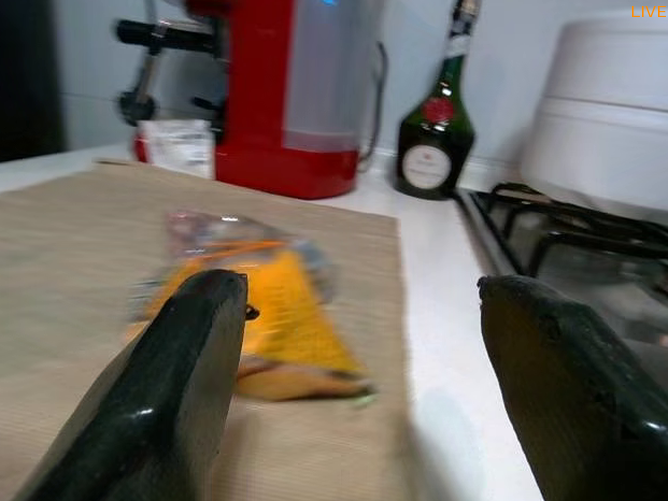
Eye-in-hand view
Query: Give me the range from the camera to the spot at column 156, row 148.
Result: Approximately 46.2 centimetres
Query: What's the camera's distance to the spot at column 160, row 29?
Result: Approximately 45.4 centimetres
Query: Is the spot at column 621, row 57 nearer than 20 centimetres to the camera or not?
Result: Nope
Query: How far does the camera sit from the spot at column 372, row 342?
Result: Approximately 21.7 centimetres
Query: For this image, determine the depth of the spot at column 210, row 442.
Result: Approximately 7.5 centimetres
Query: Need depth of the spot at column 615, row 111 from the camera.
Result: Approximately 38.2 centimetres
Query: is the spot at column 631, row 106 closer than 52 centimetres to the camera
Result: Yep
